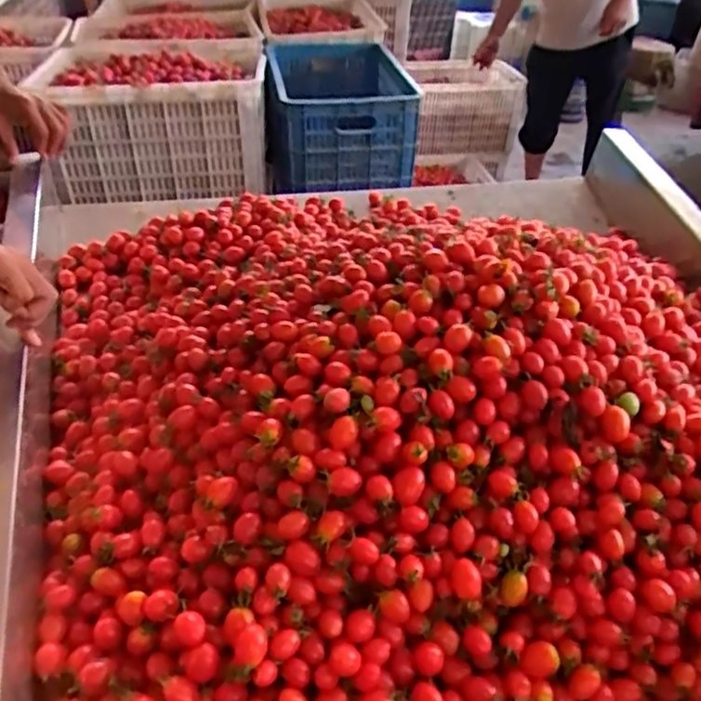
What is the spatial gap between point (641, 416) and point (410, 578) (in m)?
0.288

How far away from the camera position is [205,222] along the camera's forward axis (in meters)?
1.047

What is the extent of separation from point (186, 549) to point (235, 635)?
9.4cm

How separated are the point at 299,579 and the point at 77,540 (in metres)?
0.227

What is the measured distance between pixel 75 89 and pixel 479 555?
135.4 centimetres

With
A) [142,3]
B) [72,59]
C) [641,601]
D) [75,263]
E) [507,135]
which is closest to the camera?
[641,601]

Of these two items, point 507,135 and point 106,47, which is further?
point 507,135

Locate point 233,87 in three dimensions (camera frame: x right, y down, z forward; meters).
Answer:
(-0.260, -0.585, 1.449)

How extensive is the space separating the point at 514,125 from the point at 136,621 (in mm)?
2535

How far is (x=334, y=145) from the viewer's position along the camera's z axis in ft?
4.919

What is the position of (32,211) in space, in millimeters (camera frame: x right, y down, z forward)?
(-516, -225, 1055)

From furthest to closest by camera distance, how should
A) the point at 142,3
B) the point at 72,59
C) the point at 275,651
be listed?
the point at 142,3
the point at 72,59
the point at 275,651

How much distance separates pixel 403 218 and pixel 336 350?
0.552m

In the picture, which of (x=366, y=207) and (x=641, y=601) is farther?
(x=366, y=207)

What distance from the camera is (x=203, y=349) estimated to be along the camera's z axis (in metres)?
0.749

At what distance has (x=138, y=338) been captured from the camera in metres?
0.870

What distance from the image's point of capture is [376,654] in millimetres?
536

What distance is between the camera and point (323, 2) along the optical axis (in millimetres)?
2075

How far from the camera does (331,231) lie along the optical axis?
106.1cm

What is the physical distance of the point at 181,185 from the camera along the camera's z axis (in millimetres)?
1554

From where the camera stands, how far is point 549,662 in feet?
1.783

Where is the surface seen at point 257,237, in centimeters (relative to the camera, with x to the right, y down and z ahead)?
(-14.5, -17.5, 100.7)
